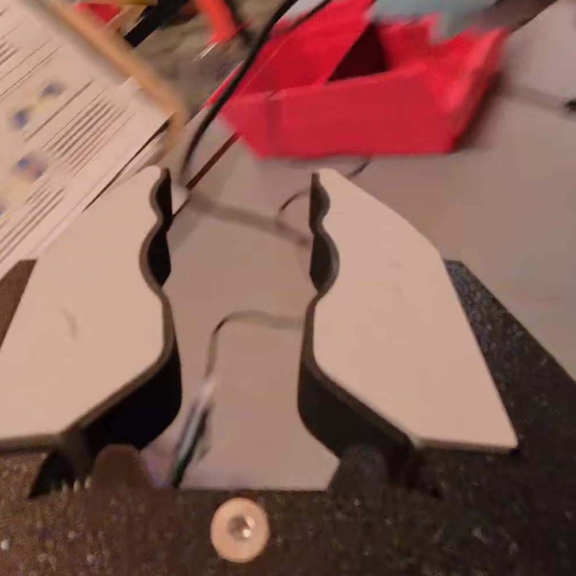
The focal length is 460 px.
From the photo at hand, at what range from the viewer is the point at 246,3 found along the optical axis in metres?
3.799

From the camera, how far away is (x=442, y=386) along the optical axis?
74 millimetres

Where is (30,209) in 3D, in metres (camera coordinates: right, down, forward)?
(-0.278, -0.088, 0.465)

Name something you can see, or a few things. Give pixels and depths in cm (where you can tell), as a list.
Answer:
- thin cable (220, 326)
- dark cable (243, 70)
- red bin (355, 114): 44.4 cm

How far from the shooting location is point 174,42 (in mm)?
4047

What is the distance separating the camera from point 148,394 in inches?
2.80

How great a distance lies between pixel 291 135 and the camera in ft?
1.703

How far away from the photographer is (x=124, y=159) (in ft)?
1.684

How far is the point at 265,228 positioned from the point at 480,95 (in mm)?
253

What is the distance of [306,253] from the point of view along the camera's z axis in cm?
45.6

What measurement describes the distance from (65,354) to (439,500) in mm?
56

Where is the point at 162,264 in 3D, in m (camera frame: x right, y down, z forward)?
(-0.029, -0.007, 0.102)

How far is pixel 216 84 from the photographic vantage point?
2.848 m
